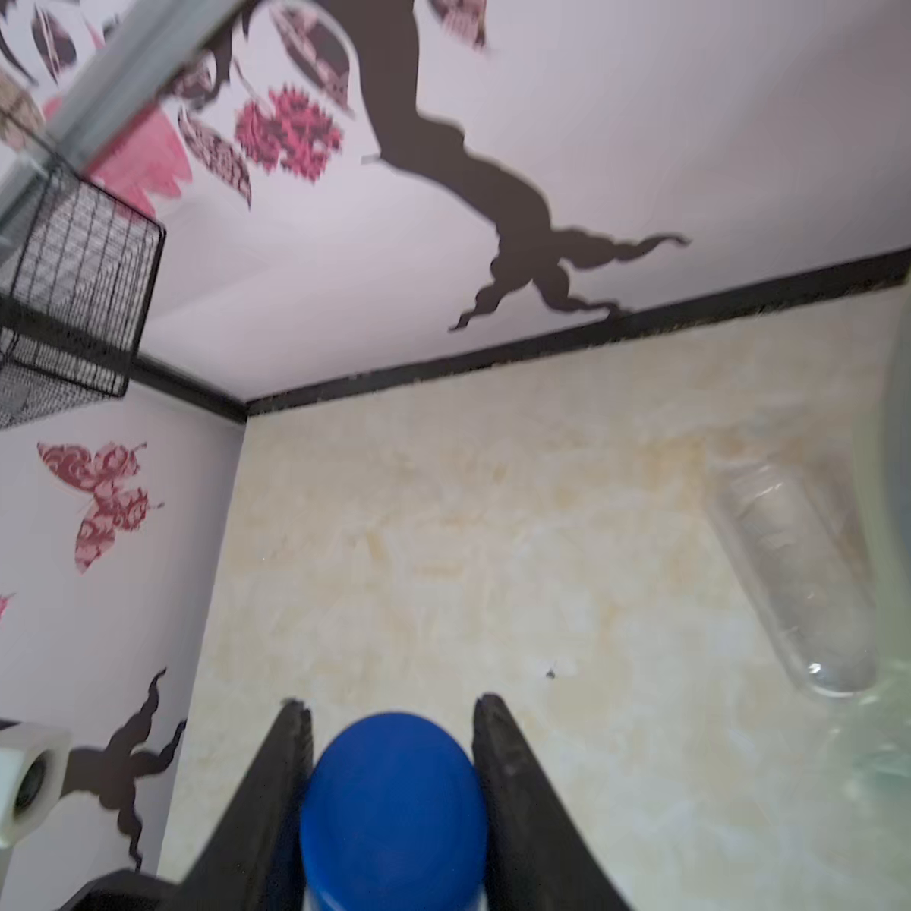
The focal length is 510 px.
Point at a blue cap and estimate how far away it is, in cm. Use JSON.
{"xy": [392, 824], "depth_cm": 7.2}
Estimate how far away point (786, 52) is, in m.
0.305
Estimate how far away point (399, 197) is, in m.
0.442
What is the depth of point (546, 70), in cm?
33.0
